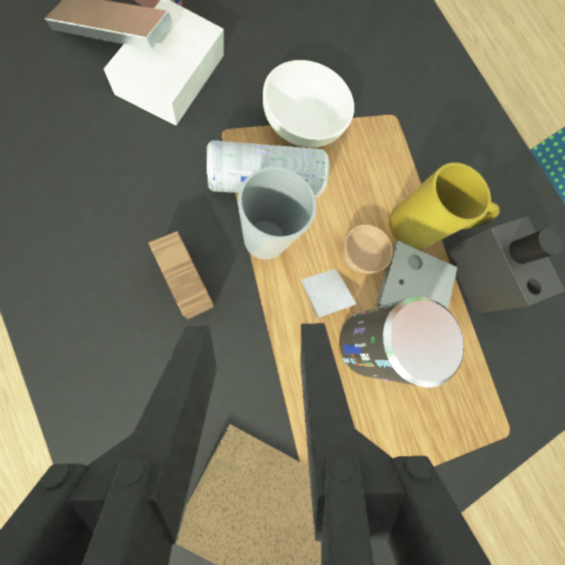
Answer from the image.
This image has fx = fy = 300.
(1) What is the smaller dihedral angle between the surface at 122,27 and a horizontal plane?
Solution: 19 degrees
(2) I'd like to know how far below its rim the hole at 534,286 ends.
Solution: 0.012m
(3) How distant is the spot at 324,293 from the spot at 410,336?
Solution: 0.121m
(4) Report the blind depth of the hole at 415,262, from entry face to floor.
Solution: 0.007m
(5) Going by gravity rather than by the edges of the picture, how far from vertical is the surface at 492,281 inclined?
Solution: 0 degrees
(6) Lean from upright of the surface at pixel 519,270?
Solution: 89 degrees
